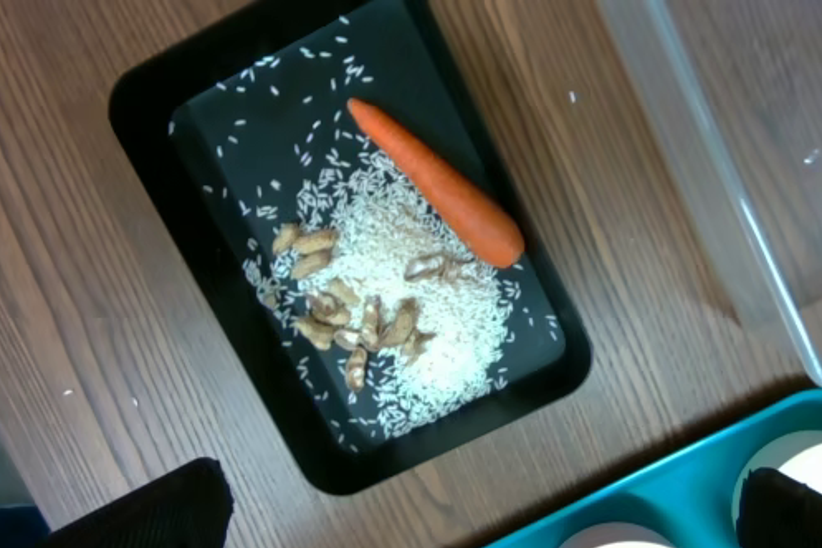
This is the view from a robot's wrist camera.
If I pad the canvas so the black tray at <544, 361> ends up centred, which side needs no padding, right or left?
Answer: left
Right or left: which direction should I push the black tray at <544, 361> to close its gap with the photo's centre line?
Answer: left
